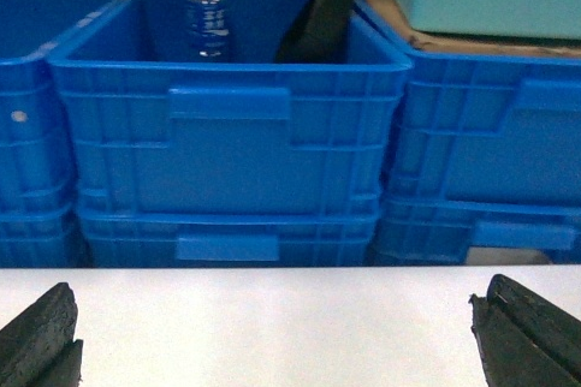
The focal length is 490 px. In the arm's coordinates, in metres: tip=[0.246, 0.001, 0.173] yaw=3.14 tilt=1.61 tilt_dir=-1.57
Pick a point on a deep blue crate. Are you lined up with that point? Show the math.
Deep blue crate: at (249, 135)
Where the gripper would land, going straight down: below the picture
Error right in the picture: about 0.003 m
Error up in the picture: about 0.335 m
Picture right, in the arm's axes = (cos(yaw), sin(yaw)) = (cos(3.14), sin(3.14)) = (-1.000, 0.002)
Picture up, in the arm's axes = (-sin(yaw), cos(yaw)) = (-0.002, -1.000)
Move = error right * picture right + error up * picture up = 0.003 * (-1.000, 0.002) + 0.335 * (-0.002, -1.000) = (-0.004, -0.335) m
Goal = tip + move = (0.246, 0.001) + (-0.004, -0.335) = (0.242, -0.334) m
Length of the move = sqrt((-0.004)^2 + (-0.335)^2) = 0.335 m
Lined up (within 0.02 m)? 0.335 >= 0.02, so no
